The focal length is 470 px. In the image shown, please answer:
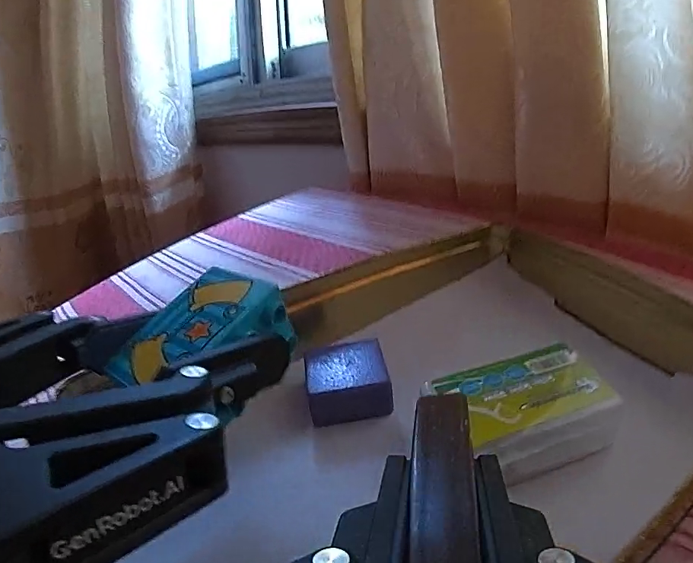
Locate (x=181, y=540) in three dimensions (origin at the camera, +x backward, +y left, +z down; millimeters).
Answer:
(-163, 73, 101)

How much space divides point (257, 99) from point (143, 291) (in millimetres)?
529

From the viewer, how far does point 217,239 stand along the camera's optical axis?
1.630ft

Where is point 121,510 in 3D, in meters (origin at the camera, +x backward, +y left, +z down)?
(-0.073, 0.045, 0.040)

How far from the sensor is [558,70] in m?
0.34

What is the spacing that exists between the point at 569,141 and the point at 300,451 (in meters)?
0.34

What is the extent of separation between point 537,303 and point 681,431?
0.402 feet

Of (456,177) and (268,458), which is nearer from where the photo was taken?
(268,458)

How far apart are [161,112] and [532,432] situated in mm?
858

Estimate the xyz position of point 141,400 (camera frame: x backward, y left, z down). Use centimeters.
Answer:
(-10.2, 5.0, 2.6)

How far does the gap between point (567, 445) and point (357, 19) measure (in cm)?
50.5

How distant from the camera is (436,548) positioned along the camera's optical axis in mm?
78

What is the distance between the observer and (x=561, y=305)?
26.7cm

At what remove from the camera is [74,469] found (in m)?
0.08

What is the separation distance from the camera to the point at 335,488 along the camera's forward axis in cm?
17.9

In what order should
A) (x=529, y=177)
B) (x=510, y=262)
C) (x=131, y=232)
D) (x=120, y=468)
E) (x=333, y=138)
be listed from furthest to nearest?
1. (x=131, y=232)
2. (x=333, y=138)
3. (x=529, y=177)
4. (x=510, y=262)
5. (x=120, y=468)

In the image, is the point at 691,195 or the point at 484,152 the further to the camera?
the point at 484,152

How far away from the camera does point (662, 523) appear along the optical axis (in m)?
0.10

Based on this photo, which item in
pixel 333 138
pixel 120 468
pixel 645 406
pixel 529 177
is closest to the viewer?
pixel 120 468

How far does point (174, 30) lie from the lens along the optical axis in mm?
764

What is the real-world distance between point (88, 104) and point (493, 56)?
941 millimetres

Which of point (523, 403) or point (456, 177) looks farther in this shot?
point (456, 177)

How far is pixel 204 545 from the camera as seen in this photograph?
16.0 cm
